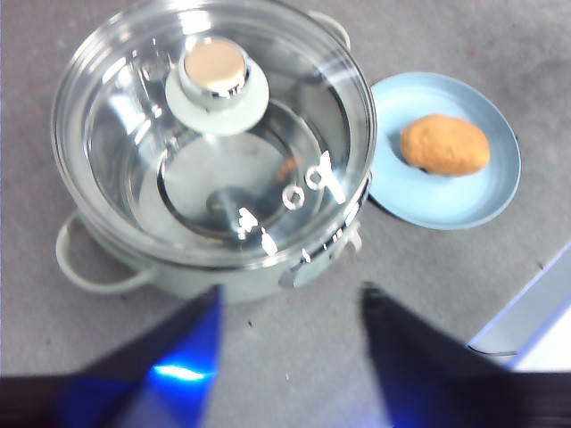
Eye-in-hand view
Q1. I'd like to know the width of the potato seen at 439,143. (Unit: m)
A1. Best guess: 0.063 m.

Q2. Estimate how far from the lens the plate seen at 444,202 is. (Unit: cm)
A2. It's roughly 45.6 cm from the lens.

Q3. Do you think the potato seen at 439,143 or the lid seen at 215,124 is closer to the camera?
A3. It looks like the lid is nearer.

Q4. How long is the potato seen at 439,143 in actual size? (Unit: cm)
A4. 8.9 cm, roughly.

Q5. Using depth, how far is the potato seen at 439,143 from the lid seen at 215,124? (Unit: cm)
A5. About 25.8 cm, straight-line.

